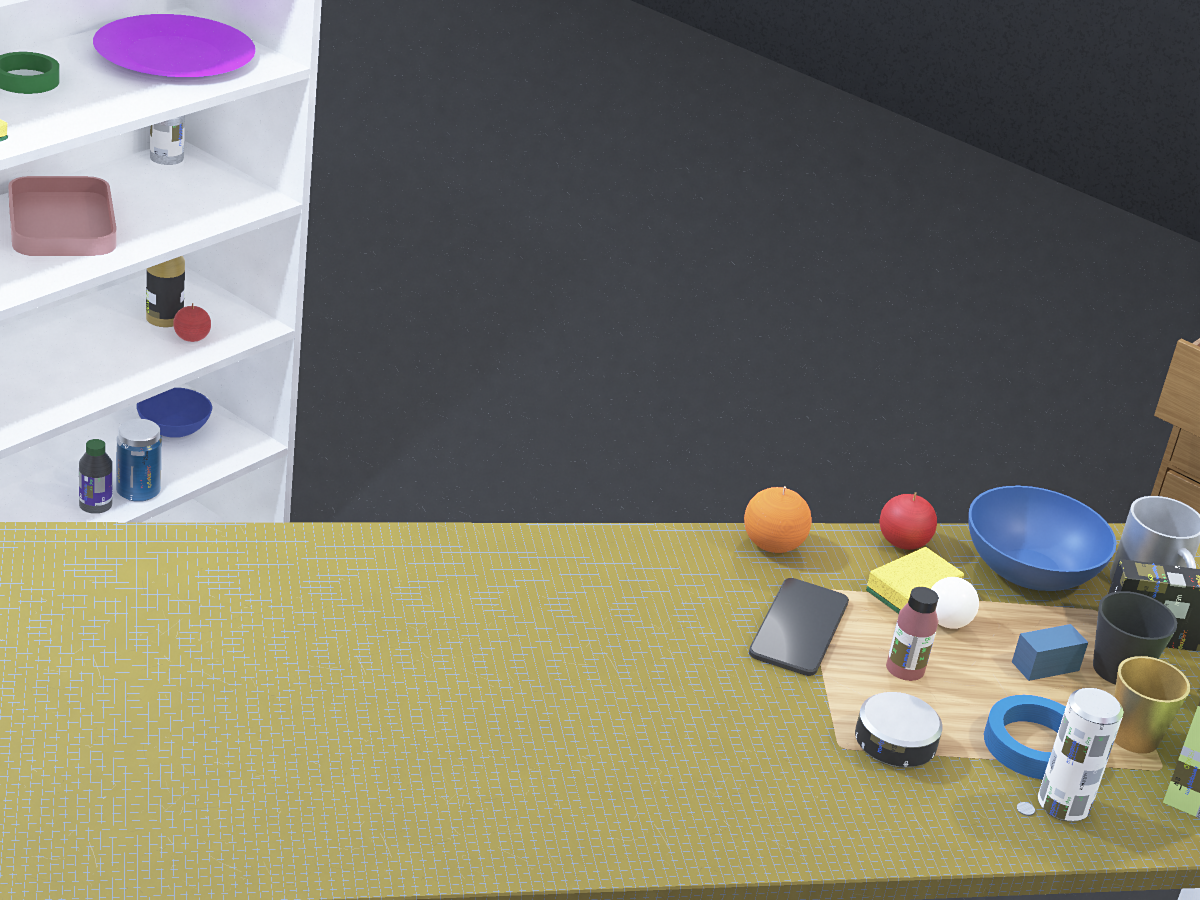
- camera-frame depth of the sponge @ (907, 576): 2.37 m.
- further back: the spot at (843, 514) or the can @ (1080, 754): The spot at (843, 514).
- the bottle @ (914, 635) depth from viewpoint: 2.22 m.
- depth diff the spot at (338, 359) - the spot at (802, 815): 2.27 m.
